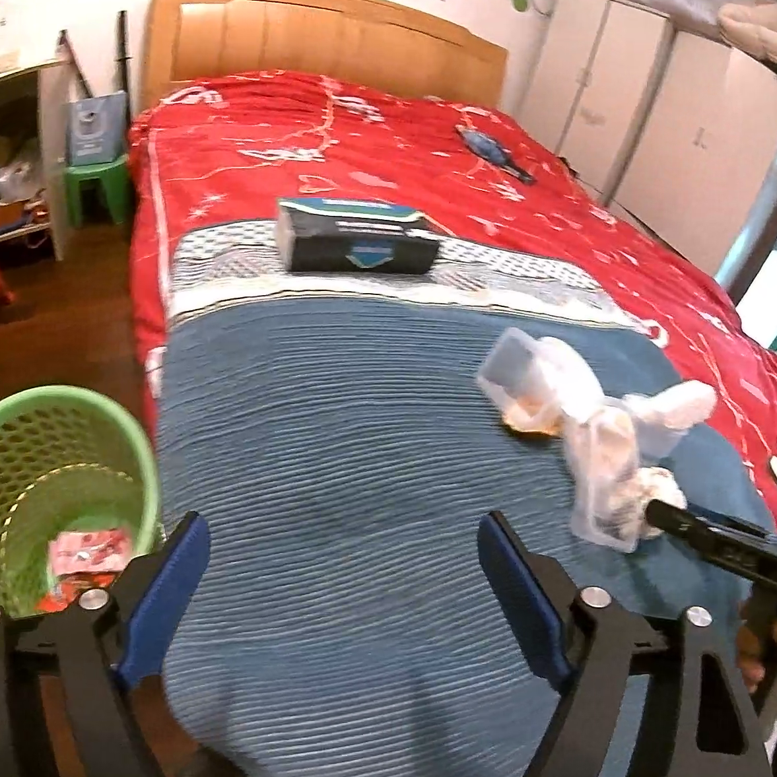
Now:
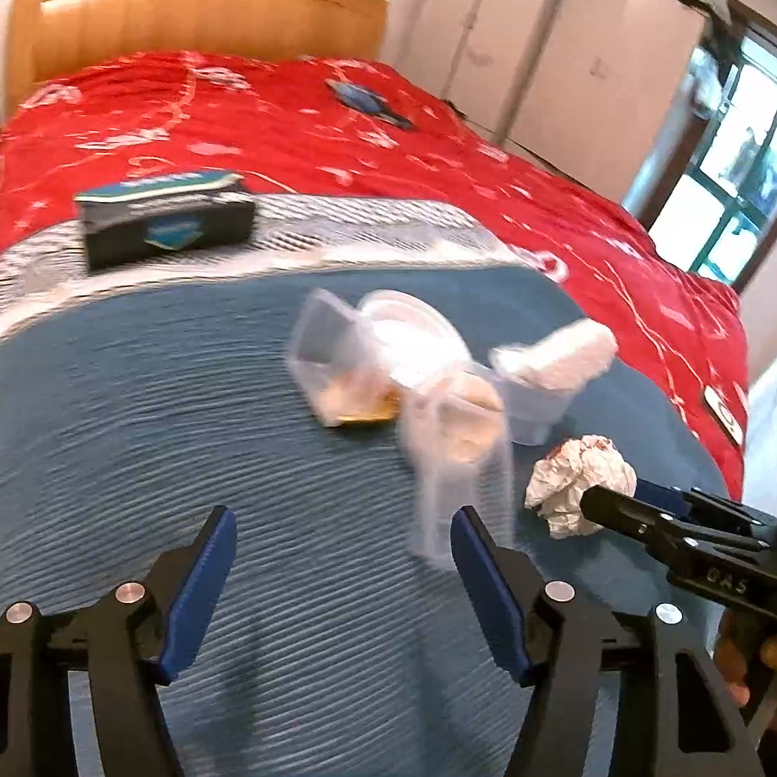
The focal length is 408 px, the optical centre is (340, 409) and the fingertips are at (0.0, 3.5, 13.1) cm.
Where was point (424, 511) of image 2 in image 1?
[580, 505]
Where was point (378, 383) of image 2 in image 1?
[552, 406]
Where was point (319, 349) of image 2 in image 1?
[504, 374]
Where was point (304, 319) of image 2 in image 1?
[496, 349]
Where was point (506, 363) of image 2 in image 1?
[634, 406]
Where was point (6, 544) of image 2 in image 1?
[220, 490]
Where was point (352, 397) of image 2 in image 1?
[531, 414]
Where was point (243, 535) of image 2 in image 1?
[459, 503]
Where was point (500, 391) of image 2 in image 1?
[634, 425]
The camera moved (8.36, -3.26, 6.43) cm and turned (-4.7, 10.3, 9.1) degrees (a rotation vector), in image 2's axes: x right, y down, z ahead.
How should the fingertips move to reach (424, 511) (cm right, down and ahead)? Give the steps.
Match in image 1: (580, 505)
Lens distortion: too large to triangulate
Estimated depth ≈ 21.6 cm
Right of the camera ≈ 4.6 cm
Down from the camera ≈ 5.6 cm
From the fingertips = (right, down, depth) − fingertips = (4.6, 5.6, 21.6) − (0.0, 3.5, 13.1) = (4.6, 2.1, 8.5) cm
Would closing now pinch that exact spot? no
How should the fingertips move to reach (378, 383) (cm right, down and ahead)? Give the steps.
Match in image 1: (552, 406)
Lens distortion: too large to triangulate
Estimated depth ≈ 24.2 cm
Right of the camera = (x − centre x) × depth / focal length = (378 − 340) × 24.2 / 408 = 2.3 cm
Down from the camera = (y − centre y) × depth / focal length = (383 − 409) × 24.2 / 408 = -1.5 cm
From the fingertips = (right, down, depth) − fingertips = (2.3, -1.5, 24.2) − (0.0, 3.5, 13.1) = (2.3, -5.0, 11.1) cm
Would closing now pinch that exact spot? no
